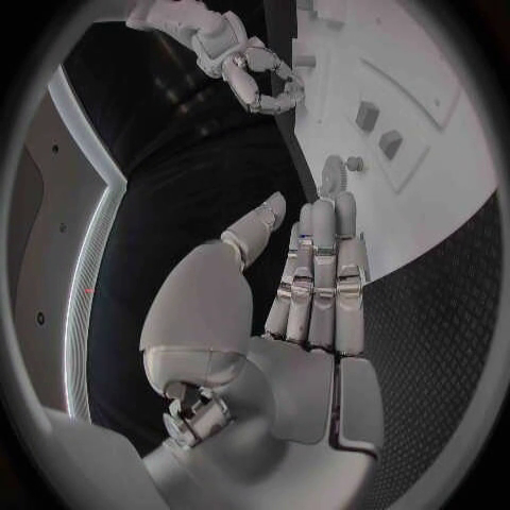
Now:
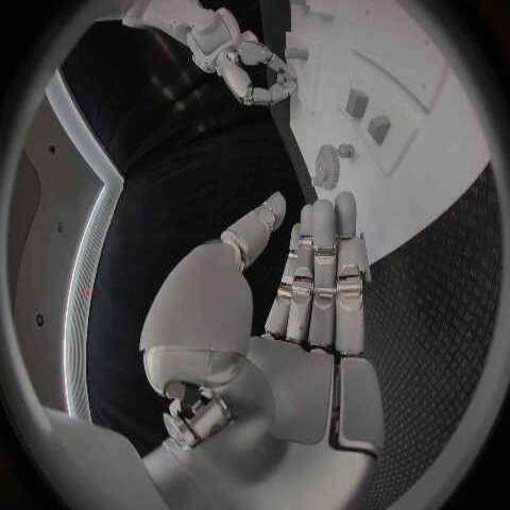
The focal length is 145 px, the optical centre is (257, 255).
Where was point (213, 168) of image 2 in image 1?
[216, 172]
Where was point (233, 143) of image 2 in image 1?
[236, 149]
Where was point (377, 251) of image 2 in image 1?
[385, 265]
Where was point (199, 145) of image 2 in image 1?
[202, 148]
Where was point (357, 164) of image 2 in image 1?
[366, 177]
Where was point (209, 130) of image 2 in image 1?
[212, 134]
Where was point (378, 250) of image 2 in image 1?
[386, 264]
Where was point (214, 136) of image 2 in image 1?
[217, 140]
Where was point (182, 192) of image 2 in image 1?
[184, 196]
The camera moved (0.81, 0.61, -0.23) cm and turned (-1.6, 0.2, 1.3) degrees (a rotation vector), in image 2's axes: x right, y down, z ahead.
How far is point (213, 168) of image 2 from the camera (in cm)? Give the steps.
In image 1: (216, 172)
Lens distortion: too large to triangulate
Depth ≈ 114.5 cm
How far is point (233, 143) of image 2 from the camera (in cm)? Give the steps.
In image 1: (236, 149)
Lens distortion: too large to triangulate
Depth ≈ 121.0 cm
